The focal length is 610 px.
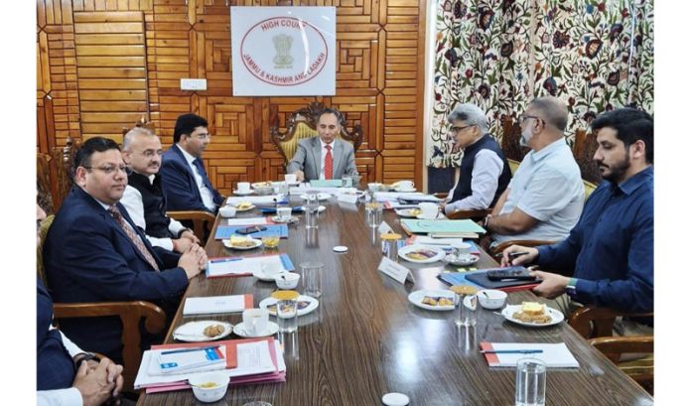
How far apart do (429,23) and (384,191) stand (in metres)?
2.25

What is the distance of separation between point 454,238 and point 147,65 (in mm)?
3866

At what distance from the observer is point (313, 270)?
1841 mm

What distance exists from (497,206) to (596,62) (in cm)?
110

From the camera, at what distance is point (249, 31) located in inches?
210

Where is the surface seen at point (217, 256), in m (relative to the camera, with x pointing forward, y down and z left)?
(2.34, 0.21, 0.49)

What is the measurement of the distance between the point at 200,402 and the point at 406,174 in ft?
15.3

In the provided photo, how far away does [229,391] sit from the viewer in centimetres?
125

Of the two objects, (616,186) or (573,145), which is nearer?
(616,186)

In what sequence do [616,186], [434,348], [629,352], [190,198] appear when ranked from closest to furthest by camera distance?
[434,348]
[629,352]
[616,186]
[190,198]

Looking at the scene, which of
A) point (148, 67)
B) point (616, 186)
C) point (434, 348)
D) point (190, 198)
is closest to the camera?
point (434, 348)

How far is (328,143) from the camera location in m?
4.59

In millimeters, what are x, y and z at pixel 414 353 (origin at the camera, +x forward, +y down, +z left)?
(1429, 354, -162)

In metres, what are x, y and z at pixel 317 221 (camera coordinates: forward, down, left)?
(2.96, 0.09, 0.14)

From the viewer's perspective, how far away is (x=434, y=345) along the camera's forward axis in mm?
1470

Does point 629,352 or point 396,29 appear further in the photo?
point 396,29

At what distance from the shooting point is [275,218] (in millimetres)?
2961

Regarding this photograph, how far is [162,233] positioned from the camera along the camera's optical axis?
3.05 meters

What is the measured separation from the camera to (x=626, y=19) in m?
3.49

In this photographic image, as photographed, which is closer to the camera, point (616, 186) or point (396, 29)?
point (616, 186)

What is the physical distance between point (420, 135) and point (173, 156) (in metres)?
2.64

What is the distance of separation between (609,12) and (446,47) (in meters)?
1.85

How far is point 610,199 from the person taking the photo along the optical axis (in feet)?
7.45
